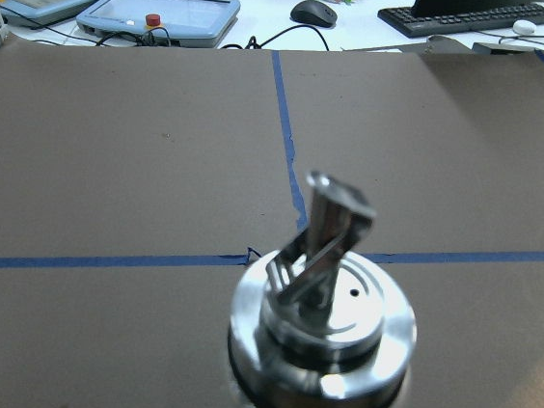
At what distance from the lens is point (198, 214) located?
38.6cm

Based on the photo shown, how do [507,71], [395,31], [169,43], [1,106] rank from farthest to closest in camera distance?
[395,31] → [169,43] → [507,71] → [1,106]

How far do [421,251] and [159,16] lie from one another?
2.370 ft

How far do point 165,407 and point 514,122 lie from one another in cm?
50.2

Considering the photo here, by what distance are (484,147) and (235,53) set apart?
353 mm

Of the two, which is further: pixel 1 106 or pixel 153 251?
pixel 1 106

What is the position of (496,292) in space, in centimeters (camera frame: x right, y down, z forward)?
(17.1, 6.8, 34.5)

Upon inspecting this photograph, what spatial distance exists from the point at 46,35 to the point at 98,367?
829mm

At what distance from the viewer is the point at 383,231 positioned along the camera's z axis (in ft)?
1.272

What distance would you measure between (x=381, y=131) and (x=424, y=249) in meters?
0.178

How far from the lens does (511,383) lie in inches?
11.39

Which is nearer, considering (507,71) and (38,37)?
(507,71)

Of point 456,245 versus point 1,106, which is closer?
point 456,245

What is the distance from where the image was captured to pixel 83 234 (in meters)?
0.360

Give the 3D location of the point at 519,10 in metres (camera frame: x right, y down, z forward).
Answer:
(0.602, -0.472, 1.104)

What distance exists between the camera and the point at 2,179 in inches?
15.88

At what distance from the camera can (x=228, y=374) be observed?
0.917 feet

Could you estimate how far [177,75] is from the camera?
1.894 feet

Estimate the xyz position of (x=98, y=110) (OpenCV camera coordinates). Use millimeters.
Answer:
(-196, -106, 501)

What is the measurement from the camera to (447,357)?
0.300 meters

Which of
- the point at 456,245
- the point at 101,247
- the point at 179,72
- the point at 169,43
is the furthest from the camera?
the point at 169,43

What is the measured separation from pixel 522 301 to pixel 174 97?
0.415m

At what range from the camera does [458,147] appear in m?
0.493
